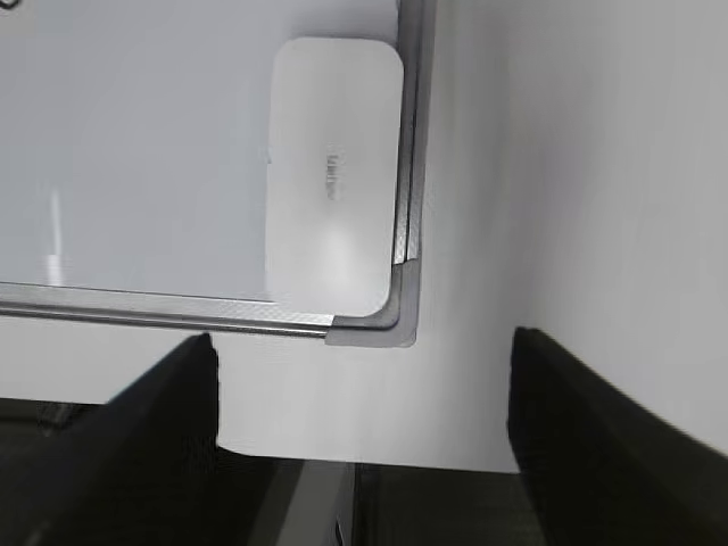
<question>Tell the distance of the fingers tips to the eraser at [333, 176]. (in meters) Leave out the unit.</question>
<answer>0.176</answer>
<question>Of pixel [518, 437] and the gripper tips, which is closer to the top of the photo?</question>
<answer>the gripper tips</answer>
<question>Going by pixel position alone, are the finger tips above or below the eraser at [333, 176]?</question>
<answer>below</answer>
